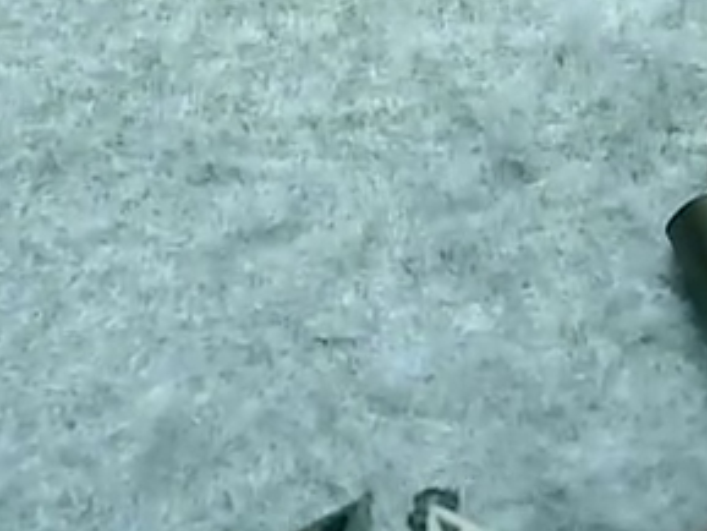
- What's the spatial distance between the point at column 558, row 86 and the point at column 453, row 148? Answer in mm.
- Approximately 24 mm.
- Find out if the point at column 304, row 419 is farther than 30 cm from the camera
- No.
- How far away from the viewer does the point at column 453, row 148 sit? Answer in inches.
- Approximately 8.1 in.
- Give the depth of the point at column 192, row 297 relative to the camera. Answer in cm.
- Approximately 20.0 cm.
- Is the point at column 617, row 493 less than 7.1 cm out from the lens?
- No.
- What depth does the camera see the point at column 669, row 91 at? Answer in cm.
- Approximately 20.6 cm.
